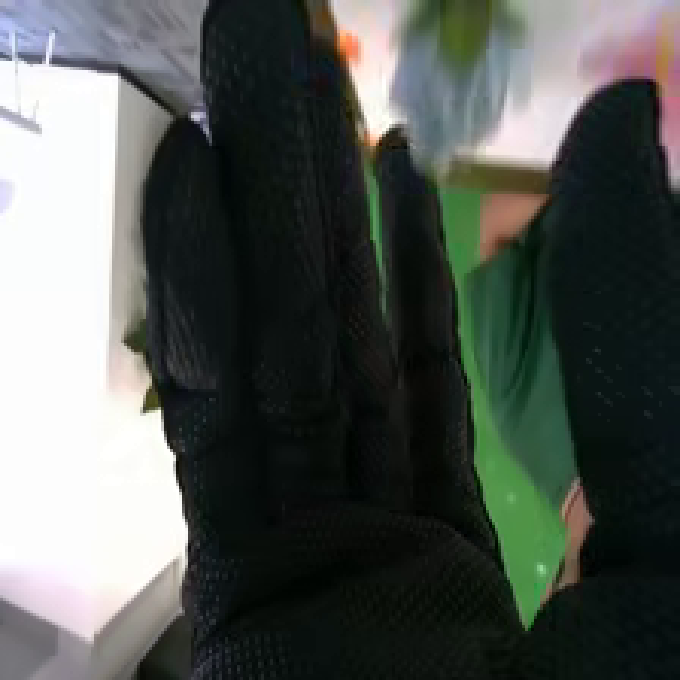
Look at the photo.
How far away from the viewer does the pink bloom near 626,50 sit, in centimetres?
13.2 centimetres

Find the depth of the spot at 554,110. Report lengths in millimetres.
178 millimetres

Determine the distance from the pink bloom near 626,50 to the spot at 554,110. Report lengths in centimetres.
4.6 centimetres

